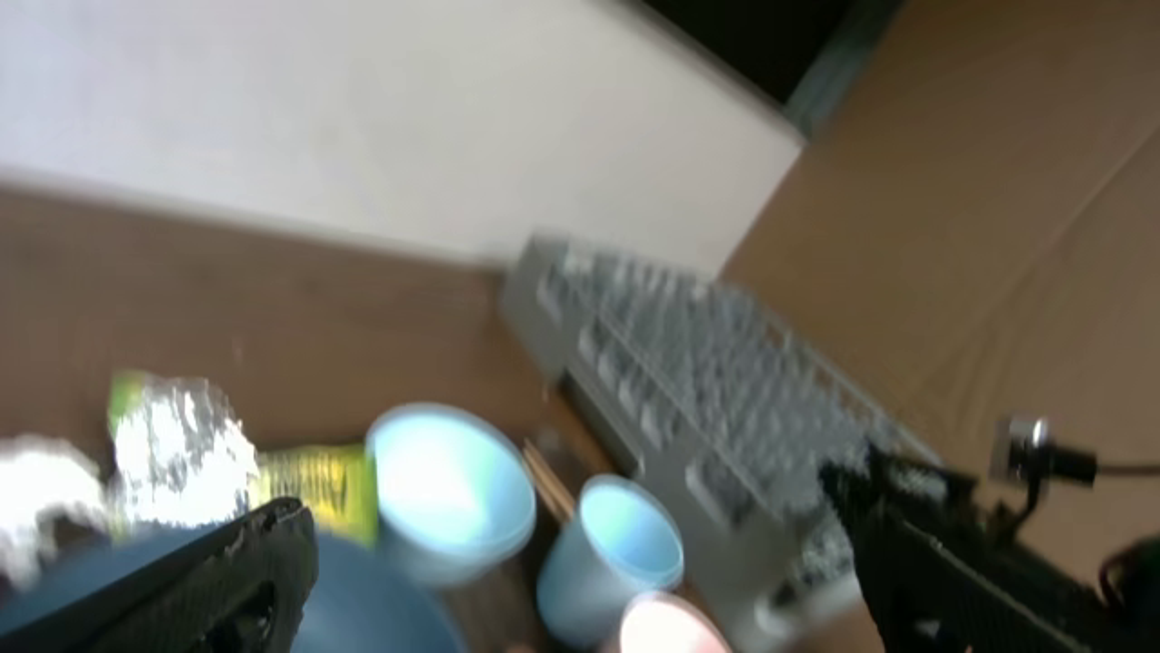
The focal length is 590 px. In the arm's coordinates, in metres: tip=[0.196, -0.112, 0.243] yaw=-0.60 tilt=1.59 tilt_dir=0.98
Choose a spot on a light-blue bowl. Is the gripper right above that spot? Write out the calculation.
Light-blue bowl: pixel (457, 492)
Going straight down, the gripper lands: below the image
Error right in the image ≈ 0.028 m
Error up in the image ≈ 0.270 m
Image right, in the arm's axes = (cos(yaw), sin(yaw)) = (cos(-0.60), sin(-0.60)) = (0.825, -0.565)
Image up, in the arm's axes = (-sin(yaw), cos(yaw)) = (0.565, 0.825)
Move = error right · image right + error up · image up = 0.028 · (0.825, -0.565) + 0.270 · (0.565, 0.825) = (0.176, 0.207) m
Goal = tip + move = (0.196, -0.112) + (0.176, 0.207) = (0.372, 0.095) m
Length of the move = √(0.176² + 0.207²) = 0.272 m
Lined up (within 0.02 m)? 0.272 ≥ 0.02, so no
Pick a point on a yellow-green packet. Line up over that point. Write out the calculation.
Yellow-green packet: pixel (323, 474)
Going straight down, the gripper lands: below the image
Error right in the image ≈ -0.058 m
Error up in the image ≈ 0.202 m
Image right, in the arm's axes = (cos(yaw), sin(yaw)) = (cos(-0.60), sin(-0.60)) = (0.825, -0.565)
Image up, in the arm's axes = (-sin(yaw), cos(yaw)) = (0.565, 0.825)
Move = error right · image right + error up · image up = -0.058 · (0.825, -0.565) + 0.202 · (0.565, 0.825) = (0.066, 0.199) m
Goal = tip + move = (0.196, -0.112) + (0.066, 0.199) = (0.262, 0.087) m
Length of the move = √(0.066² + 0.199²) = 0.210 m
Lined up already (within 0.02 m)? 0.210 ≥ 0.02, so no
